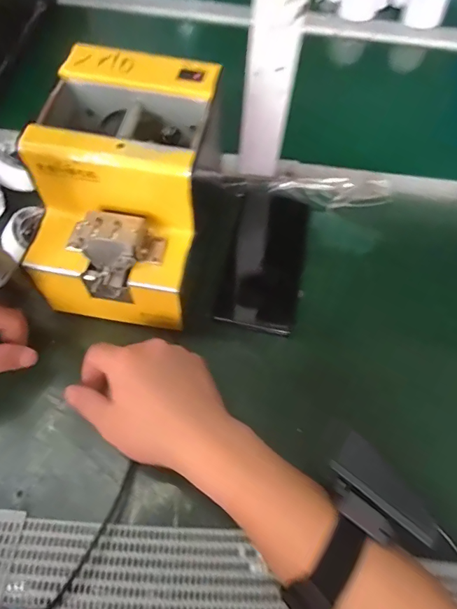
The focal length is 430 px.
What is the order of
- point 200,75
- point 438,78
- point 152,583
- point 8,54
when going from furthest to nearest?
point 438,78 → point 8,54 → point 200,75 → point 152,583

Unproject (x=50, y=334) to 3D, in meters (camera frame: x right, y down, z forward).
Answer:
(-0.160, 0.026, 0.388)

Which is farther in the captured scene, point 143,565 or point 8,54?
point 8,54

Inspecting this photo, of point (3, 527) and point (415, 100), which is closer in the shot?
point (3, 527)

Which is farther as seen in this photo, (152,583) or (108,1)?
(108,1)

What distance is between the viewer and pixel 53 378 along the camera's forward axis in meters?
0.37

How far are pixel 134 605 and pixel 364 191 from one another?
0.43 metres

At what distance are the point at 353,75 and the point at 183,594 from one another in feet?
2.47

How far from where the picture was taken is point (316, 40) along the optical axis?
705mm

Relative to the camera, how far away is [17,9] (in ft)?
1.91

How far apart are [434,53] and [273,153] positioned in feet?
1.52

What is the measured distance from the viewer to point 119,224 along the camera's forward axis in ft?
1.05

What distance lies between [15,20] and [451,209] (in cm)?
61.6

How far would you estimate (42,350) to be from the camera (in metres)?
0.38

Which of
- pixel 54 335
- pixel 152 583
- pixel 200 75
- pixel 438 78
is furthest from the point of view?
pixel 438 78

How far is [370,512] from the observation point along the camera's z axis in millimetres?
248

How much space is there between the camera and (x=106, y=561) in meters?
0.30

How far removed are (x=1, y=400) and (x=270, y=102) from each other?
1.171 feet

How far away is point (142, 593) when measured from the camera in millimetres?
294

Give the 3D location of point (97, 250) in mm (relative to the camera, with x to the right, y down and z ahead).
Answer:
(-100, -41, 328)

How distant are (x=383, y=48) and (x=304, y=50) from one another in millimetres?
137

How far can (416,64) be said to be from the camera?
0.70m

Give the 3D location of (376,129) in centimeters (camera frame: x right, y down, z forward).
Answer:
(25.1, -29.6, 70.7)
